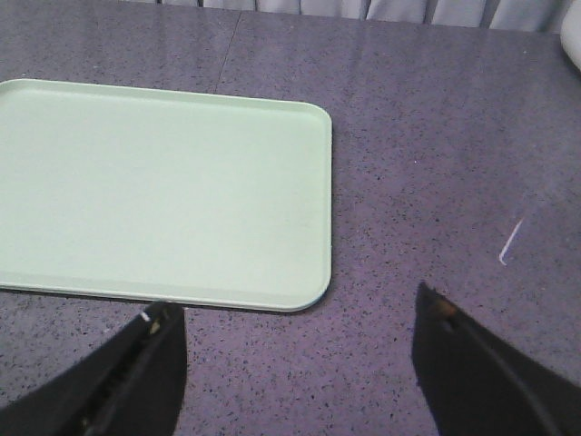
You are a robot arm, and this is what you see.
Aligning the TCP with the light-green tray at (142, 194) requires a shift to the left.
To be level with the light-green tray, the gripper must still advance 11.2 inches.
